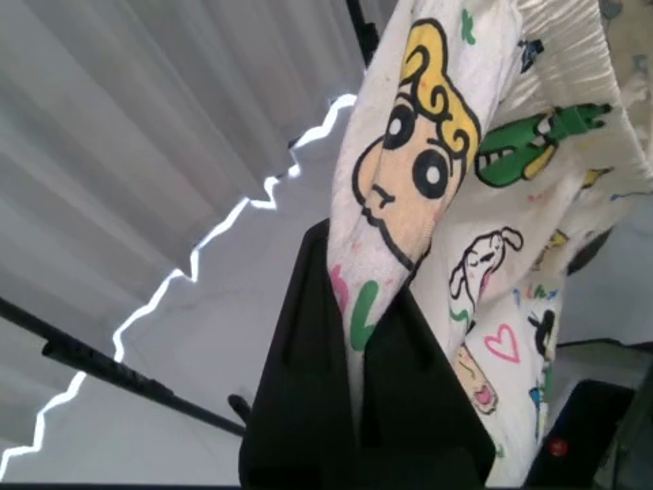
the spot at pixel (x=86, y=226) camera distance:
1205 millimeters
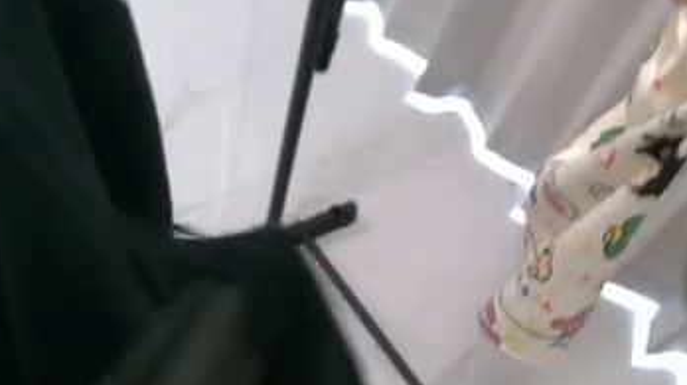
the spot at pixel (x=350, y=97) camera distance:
1533 millimeters
